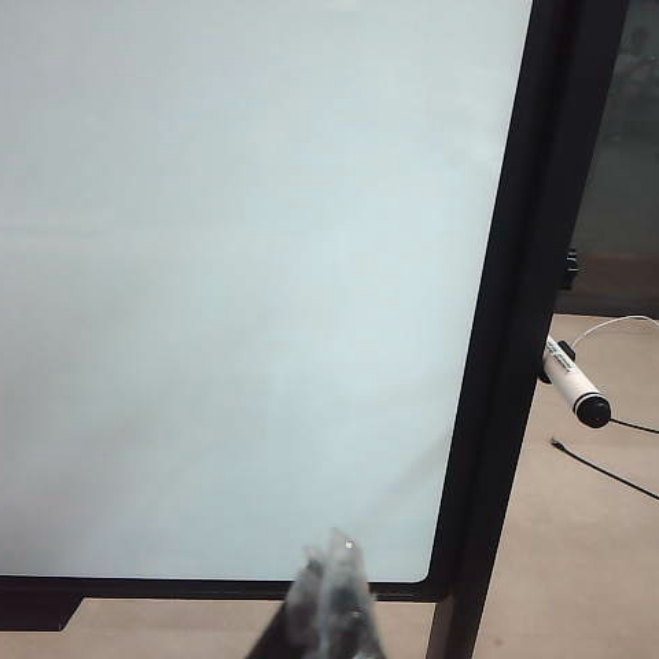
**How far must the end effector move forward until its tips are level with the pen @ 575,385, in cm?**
17

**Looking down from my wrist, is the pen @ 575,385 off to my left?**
no

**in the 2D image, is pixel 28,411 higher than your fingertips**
yes

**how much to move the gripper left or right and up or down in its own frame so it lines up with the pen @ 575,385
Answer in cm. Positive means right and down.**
(9, 9)

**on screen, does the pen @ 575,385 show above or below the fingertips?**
above

